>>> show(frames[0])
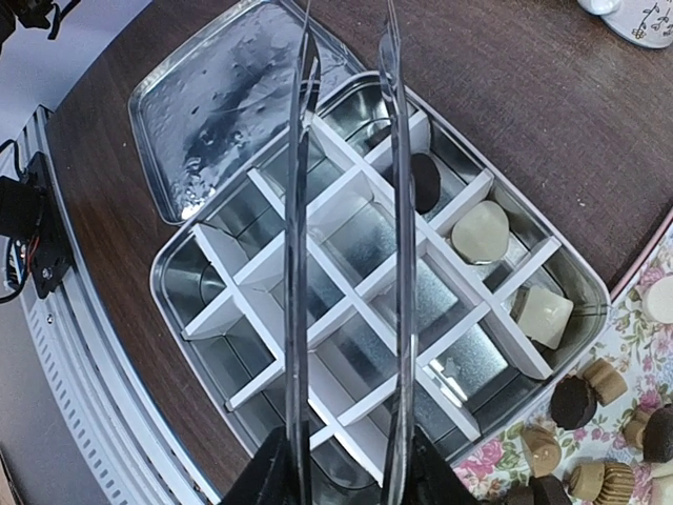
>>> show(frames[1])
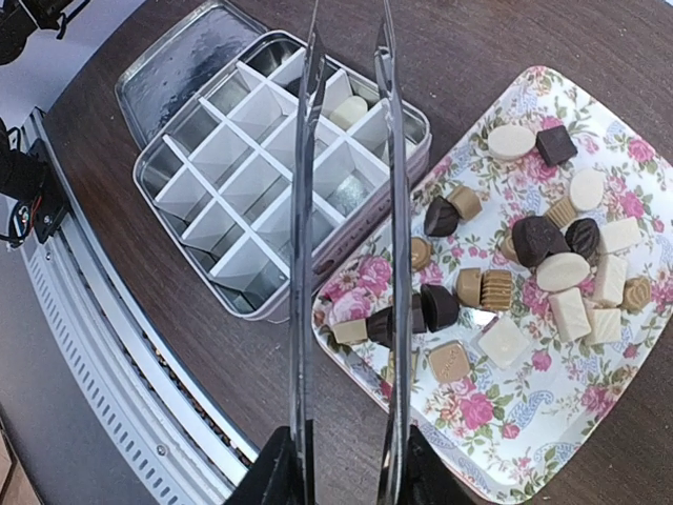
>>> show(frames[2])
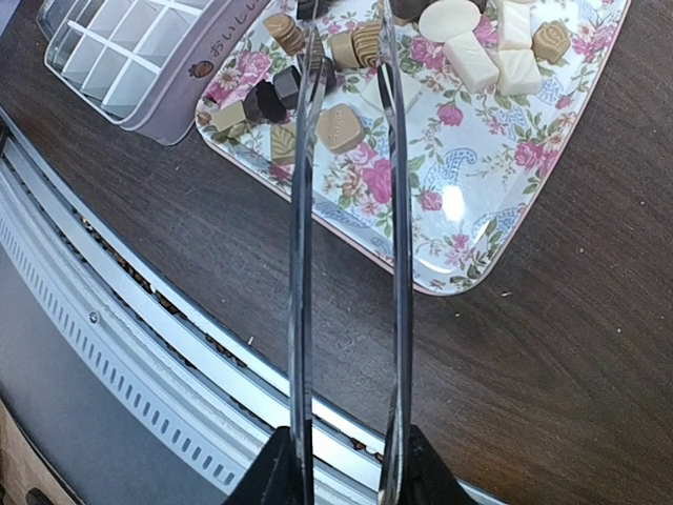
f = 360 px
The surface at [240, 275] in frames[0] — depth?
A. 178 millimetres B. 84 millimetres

A

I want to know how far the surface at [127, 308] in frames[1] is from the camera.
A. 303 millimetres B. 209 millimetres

A

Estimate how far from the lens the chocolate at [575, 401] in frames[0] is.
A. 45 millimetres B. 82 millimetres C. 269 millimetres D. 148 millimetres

D

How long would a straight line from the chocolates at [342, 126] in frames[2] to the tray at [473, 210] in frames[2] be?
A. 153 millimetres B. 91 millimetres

B

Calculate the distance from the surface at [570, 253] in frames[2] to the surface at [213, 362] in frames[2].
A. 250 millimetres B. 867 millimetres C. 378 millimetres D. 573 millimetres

A

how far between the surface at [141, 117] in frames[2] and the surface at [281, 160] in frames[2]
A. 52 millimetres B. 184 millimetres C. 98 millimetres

C

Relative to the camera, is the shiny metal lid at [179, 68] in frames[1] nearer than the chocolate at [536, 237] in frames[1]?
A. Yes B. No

B

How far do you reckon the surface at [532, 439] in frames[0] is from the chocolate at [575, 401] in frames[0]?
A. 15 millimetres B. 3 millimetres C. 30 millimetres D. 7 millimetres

C

